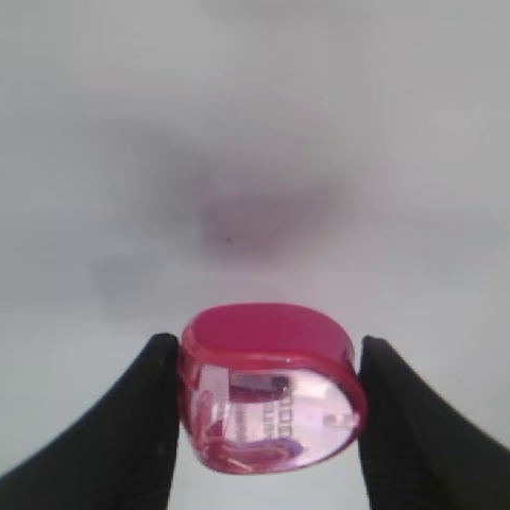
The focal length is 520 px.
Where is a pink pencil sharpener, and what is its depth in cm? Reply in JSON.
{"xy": [271, 388], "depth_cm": 9.8}
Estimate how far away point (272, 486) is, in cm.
18.6
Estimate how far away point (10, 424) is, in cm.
16.1
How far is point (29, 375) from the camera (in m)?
0.151
